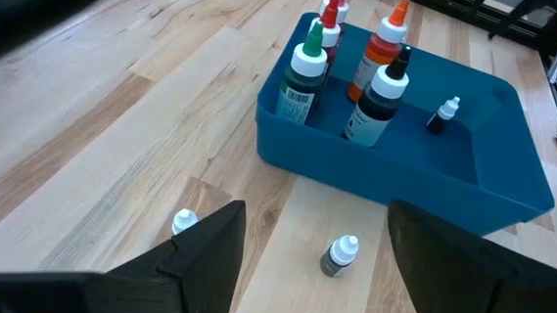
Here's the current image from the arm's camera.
**Question:** So how far away from us is the spot at (179, 112) in this picture?
**Answer:** About 32.4 centimetres from the camera.

**Question:** Which is nearer to the camera, would you say: the spot at (267, 144) or the spot at (112, 21)?
**Answer:** the spot at (267, 144)

**Question:** For the log: distance between the spot at (112, 21) and the spot at (297, 264)?
**Answer:** Best guess: 36.7 centimetres.

**Question:** How far are the spot at (212, 219) and the spot at (179, 112) from each other?
**Answer:** 25.6 centimetres

**Question:** Which one is deeper in the image, the spot at (297, 264) or the spot at (65, 105)?
**Answer:** The spot at (65, 105), it's more distant.

